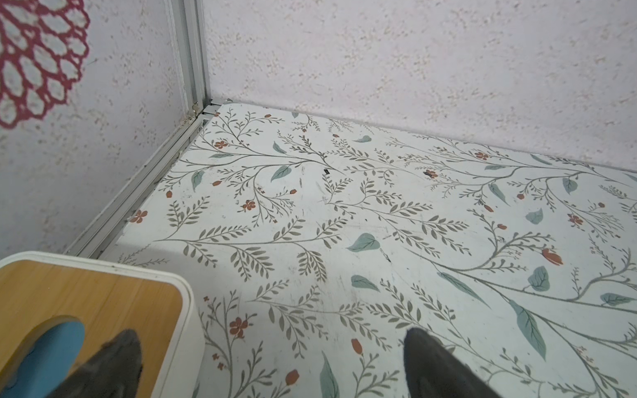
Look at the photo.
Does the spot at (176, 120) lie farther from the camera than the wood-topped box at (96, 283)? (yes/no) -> Yes.
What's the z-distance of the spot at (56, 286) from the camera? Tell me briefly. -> The spot at (56, 286) sits 13.5 cm from the camera.
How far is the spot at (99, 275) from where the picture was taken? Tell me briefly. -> The spot at (99, 275) is at a depth of 14.4 cm.
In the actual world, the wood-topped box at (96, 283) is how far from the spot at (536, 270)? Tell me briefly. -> The wood-topped box at (96, 283) and the spot at (536, 270) sit about 34.5 cm from each other.
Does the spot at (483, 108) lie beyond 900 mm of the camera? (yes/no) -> No.
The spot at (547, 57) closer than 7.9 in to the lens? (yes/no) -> No.
